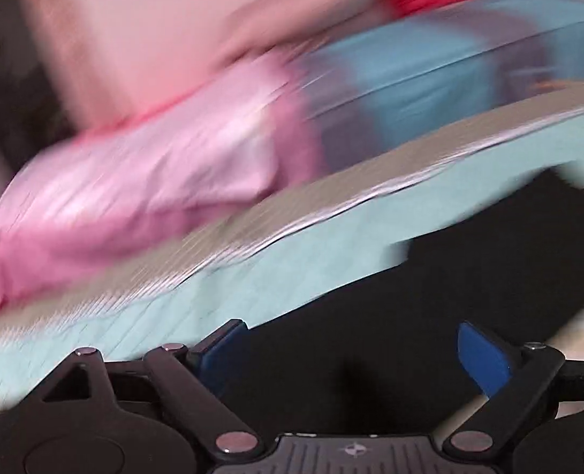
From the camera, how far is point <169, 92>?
51 in

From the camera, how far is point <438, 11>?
34 in

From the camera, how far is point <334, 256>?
11 in

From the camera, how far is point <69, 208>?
33 in

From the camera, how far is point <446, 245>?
9 in

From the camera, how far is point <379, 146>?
28 in

